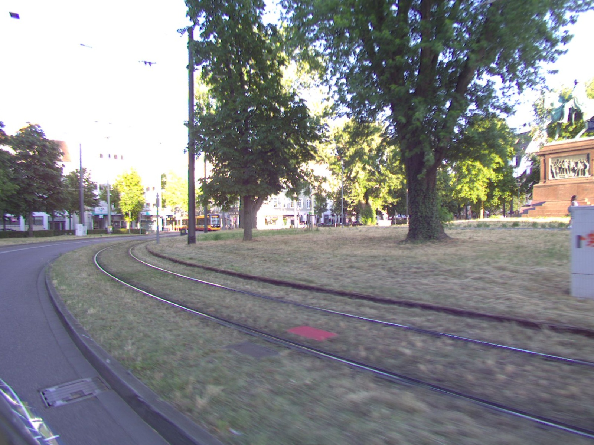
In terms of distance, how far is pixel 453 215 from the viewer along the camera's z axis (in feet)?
45.9

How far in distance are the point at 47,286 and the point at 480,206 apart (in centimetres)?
5440

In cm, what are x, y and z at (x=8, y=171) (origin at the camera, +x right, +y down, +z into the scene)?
(-2608, -448, 3494)

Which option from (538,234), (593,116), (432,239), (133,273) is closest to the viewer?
(593,116)

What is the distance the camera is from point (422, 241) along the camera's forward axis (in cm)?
1318

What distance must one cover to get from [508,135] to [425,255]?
4516 mm

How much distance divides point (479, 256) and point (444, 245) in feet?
9.73

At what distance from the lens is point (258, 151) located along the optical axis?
68.1 feet

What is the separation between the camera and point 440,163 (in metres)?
12.4

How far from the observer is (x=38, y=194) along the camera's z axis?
39235mm

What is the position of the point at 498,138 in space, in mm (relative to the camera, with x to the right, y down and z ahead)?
(5842, -2360, 10455)

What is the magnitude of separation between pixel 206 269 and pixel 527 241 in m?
10.7

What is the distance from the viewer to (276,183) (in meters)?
20.0

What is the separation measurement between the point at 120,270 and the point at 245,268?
449 cm

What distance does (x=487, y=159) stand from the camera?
12664 millimetres

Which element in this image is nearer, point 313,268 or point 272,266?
point 313,268

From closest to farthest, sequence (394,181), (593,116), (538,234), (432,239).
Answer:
1. (593,116)
2. (432,239)
3. (538,234)
4. (394,181)

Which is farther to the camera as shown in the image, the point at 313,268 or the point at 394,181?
the point at 394,181

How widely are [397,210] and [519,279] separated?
71.5 meters

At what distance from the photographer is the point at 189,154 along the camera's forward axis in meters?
19.9

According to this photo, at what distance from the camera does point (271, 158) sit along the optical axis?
2083cm

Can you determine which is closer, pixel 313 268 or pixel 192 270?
pixel 313 268

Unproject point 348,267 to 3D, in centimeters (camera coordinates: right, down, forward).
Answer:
(123, 103, 877)
